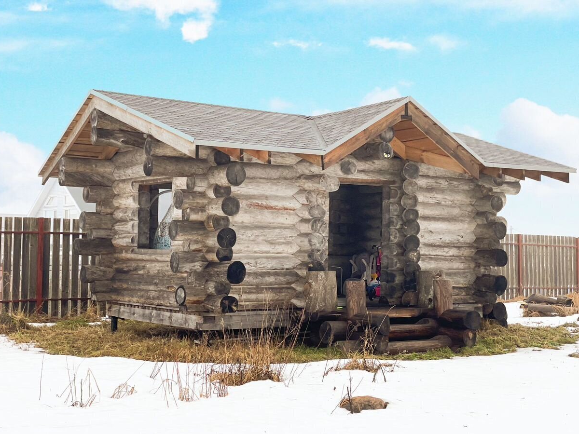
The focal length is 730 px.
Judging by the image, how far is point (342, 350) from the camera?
1100 centimetres

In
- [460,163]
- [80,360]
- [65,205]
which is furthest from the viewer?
[65,205]

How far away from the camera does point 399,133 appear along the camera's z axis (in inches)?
497

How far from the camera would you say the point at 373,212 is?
16.4m

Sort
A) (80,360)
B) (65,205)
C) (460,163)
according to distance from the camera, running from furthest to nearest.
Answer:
1. (65,205)
2. (460,163)
3. (80,360)

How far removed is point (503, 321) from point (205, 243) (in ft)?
20.2

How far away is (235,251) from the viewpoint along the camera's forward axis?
36.8ft

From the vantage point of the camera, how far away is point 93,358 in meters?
10.7

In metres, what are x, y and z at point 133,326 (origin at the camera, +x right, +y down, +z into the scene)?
(-2.99, 2.11, 13.94)

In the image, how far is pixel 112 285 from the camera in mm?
13868

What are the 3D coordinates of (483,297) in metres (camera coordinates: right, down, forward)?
(3.68, 1.52, 13.72)

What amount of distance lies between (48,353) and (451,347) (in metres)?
6.48

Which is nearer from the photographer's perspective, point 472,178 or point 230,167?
point 230,167

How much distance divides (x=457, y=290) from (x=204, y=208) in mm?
5312

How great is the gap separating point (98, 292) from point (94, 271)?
1.31ft

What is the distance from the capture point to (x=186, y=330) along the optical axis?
1310 centimetres

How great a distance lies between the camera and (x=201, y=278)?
36.2 ft

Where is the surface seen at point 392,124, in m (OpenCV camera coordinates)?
(1.69, -1.52, 11.93)

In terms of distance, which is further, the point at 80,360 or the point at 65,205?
the point at 65,205

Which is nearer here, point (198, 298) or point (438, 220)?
point (198, 298)

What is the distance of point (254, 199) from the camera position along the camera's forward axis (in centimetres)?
1137

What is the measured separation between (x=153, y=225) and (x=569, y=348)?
7825 mm

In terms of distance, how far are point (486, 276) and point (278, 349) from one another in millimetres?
5006
